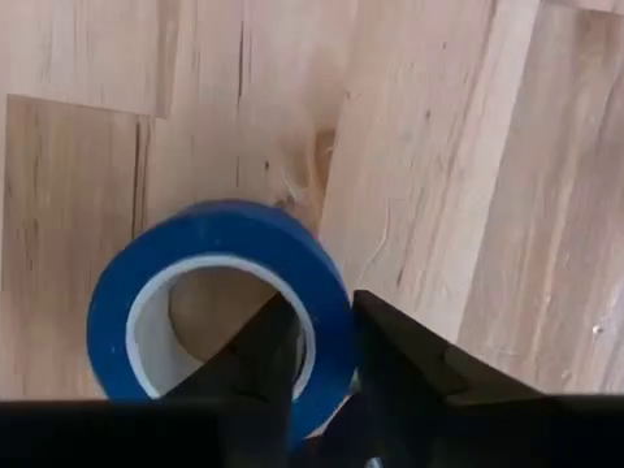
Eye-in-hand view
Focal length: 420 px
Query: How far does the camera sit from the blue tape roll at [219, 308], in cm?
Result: roughly 11.7 centimeters
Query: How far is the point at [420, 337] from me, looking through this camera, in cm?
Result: roughly 7.9 centimeters
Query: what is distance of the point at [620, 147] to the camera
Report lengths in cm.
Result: roughly 11.3 centimeters
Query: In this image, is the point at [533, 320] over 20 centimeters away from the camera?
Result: no
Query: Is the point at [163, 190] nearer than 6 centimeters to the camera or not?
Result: no
